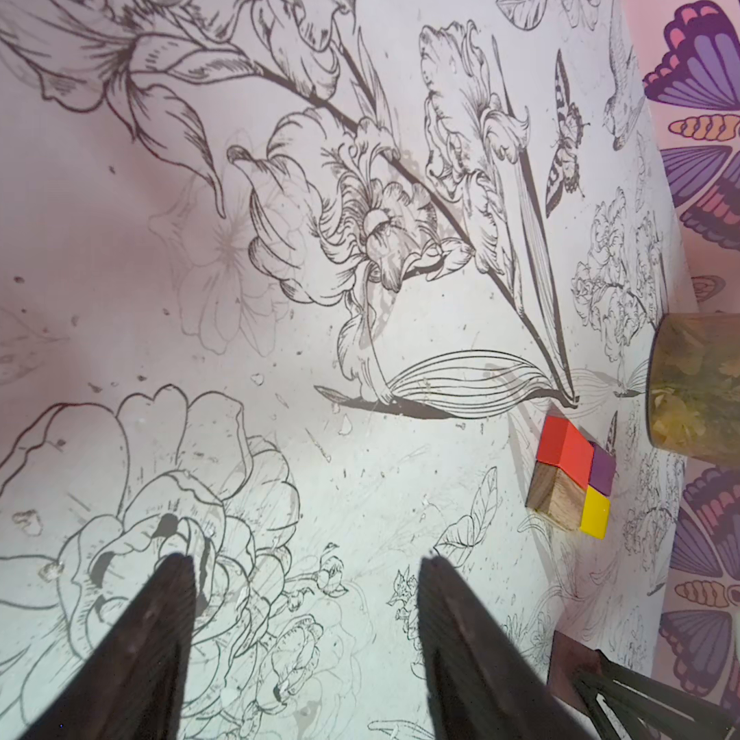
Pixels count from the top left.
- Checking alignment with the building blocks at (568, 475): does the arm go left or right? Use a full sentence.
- From the hand's current position, the building blocks at (568, 475) is to the right.
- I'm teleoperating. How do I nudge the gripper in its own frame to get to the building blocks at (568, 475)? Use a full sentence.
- In the end effector's own frame, reaching the building blocks at (568, 475) takes a move of 17.3 centimetres to the right, 13.8 centimetres down and 16.9 centimetres forward.
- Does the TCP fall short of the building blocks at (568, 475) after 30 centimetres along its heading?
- No.
